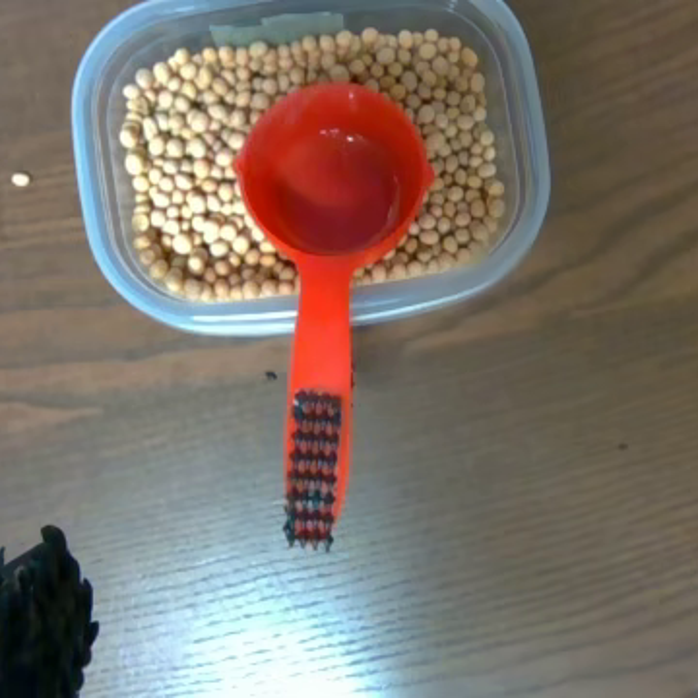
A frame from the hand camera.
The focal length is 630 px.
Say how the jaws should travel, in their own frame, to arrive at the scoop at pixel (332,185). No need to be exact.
Using the gripper's own axes, the move from the fingertips to the scoop at pixel (332,185) is 2 cm to the left, 3 cm up and 16 cm forward.

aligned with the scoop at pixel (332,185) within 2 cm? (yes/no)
no

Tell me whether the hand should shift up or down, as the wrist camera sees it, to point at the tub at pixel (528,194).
In my own camera frame, to point at the tub at pixel (528,194) I have to go up.

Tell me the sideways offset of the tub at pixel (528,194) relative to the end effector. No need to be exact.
Seen from the wrist camera, the tub at pixel (528,194) is offset from the fingertips by 5 cm to the right.

